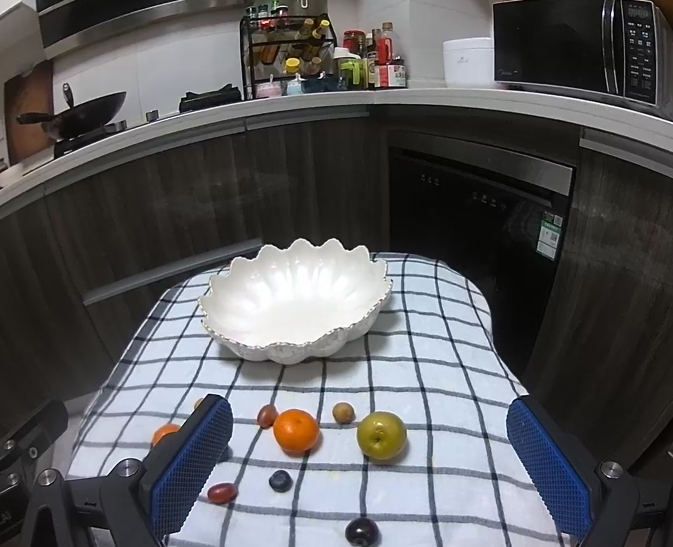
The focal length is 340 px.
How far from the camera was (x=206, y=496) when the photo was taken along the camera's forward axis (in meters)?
0.261

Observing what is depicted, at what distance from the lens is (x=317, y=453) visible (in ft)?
1.008

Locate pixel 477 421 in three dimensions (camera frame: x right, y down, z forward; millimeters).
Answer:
(148, 157, 308)

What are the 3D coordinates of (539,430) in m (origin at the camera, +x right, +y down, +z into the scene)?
(0.057, 0.045, 0.075)

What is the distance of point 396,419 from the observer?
290 millimetres

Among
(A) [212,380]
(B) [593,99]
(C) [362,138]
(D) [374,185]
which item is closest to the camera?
(A) [212,380]

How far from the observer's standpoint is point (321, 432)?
331 millimetres

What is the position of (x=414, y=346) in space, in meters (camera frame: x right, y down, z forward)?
(0.105, 0.099, 0.437)

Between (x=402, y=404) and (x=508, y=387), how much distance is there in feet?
0.423

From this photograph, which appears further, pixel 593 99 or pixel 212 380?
pixel 593 99

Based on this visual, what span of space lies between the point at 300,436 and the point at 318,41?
1.307 m

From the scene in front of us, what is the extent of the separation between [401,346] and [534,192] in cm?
37.7

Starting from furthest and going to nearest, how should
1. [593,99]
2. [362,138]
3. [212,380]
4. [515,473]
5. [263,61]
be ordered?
[263,61] > [362,138] > [593,99] > [212,380] > [515,473]

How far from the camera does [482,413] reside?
12.48 inches

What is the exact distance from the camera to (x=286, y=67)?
3.400 feet

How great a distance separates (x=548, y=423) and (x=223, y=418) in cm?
10.3

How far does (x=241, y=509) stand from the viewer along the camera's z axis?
25.0cm

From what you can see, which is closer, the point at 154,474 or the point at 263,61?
the point at 154,474

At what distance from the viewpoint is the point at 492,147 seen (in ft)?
1.911

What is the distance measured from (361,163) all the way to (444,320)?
2.137 feet

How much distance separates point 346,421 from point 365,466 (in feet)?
0.194

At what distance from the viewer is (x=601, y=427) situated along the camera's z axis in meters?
0.442

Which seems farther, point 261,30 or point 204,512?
point 261,30
